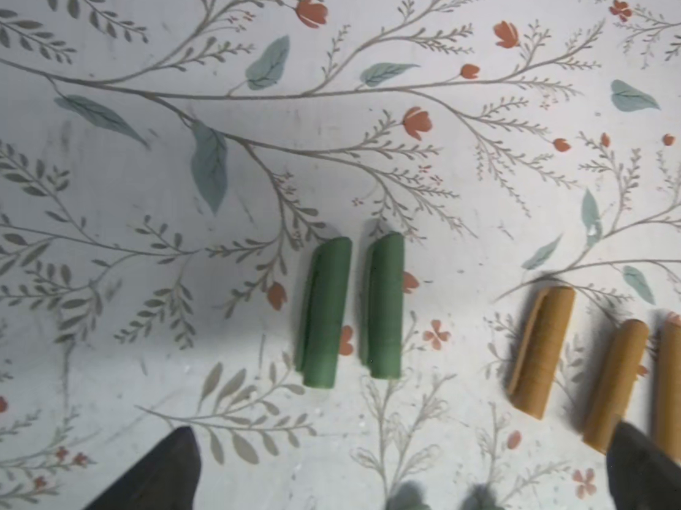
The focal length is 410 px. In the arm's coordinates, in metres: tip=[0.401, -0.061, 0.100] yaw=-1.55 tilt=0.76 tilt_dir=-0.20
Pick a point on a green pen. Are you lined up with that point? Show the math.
Green pen: pixel (333, 254)
Where the gripper would land if lowered vertically: (360, 393)
Gap right in the picture ≈ -0.014 m
Gap up in the picture ≈ 0.053 m
Picture right, in the arm's axes = (cos(yaw), sin(yaw)) = (cos(-1.55), sin(-1.55)) = (0.021, -1.000)
Picture up, in the arm's axes = (-sin(yaw), cos(yaw)) = (1.000, 0.021)
Move = gap right × picture right + gap up × picture up = -0.014 × (0.021, -1.000) + 0.053 × (1.000, 0.021) = (0.053, 0.015) m
Goal = tip + move = (0.401, -0.061) + (0.053, 0.015) = (0.454, -0.046) m
Distance to move = √(0.053² + 0.015²) = 0.055 m
Lined up (within 0.02 m)? 0.055 ≥ 0.02, so no
